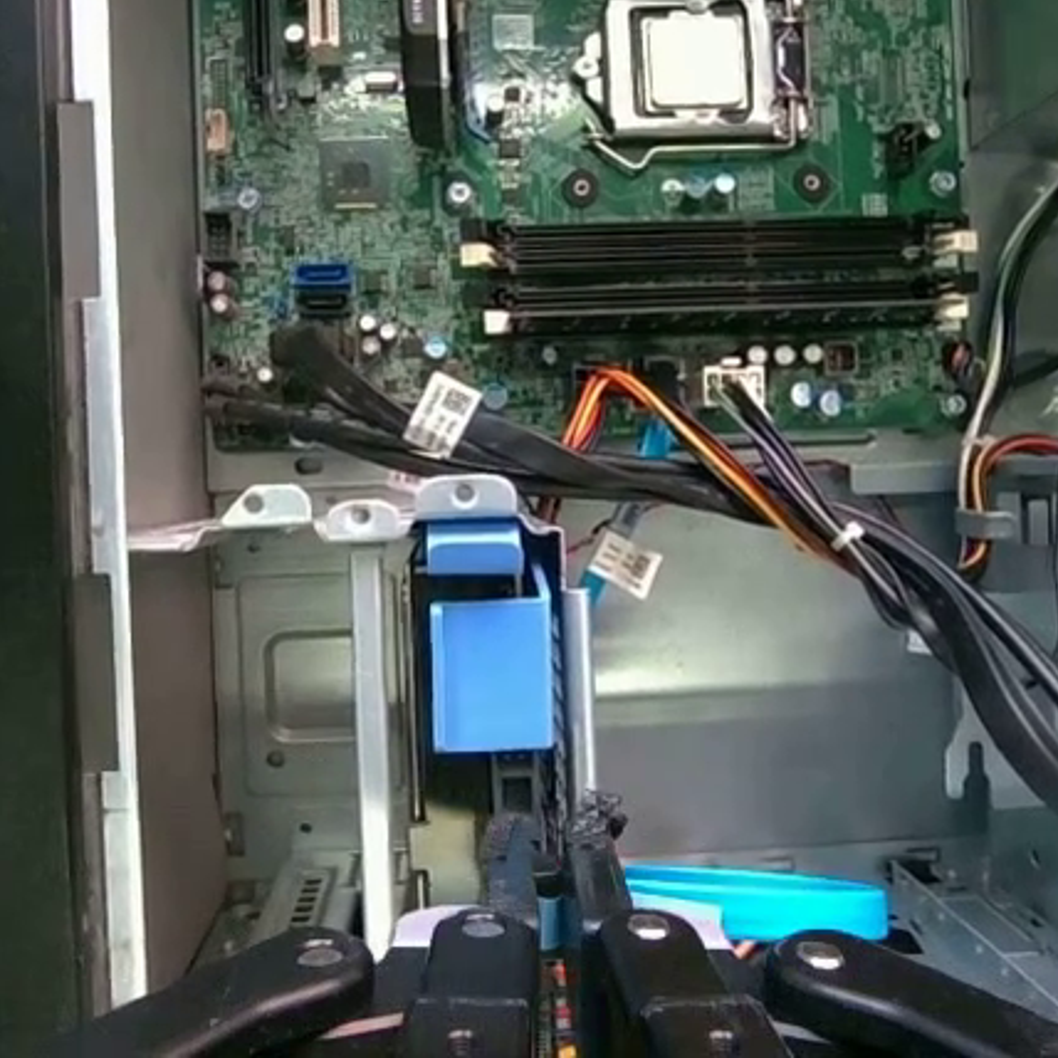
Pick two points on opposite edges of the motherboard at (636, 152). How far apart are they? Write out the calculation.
Physical span ≈ 24.2 cm
Edges: (203, 152), (957, 152)
Span in pixels = 957 - 203 = 754 px
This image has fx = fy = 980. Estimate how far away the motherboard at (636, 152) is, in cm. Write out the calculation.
Distance from the camera = focal length · physical span / span in pixels = 980 · 24.2 / 754 = 31.5 cm
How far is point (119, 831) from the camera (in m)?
0.16
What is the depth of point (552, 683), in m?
0.17
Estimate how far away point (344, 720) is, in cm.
31.9
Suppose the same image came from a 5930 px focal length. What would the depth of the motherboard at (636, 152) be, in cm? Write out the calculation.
Distance from the camera = focal length · physical span / span in pixels = 5930 · 24.2 / 754 = 190.3 cm
